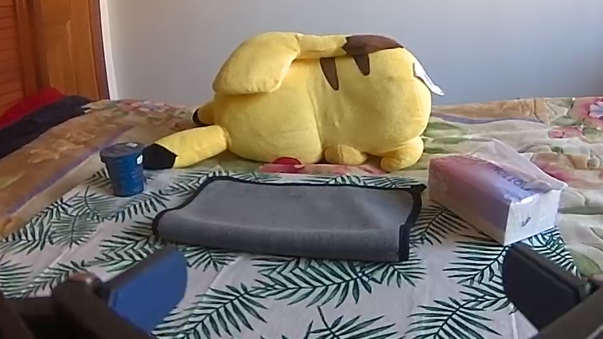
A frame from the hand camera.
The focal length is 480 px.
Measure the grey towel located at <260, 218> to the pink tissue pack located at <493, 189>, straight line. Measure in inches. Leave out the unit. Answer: 10.7
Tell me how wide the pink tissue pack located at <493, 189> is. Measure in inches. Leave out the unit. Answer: 4.1
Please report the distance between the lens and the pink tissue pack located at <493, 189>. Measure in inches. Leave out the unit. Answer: 20.4
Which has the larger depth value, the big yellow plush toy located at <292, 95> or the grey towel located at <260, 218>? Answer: big yellow plush toy
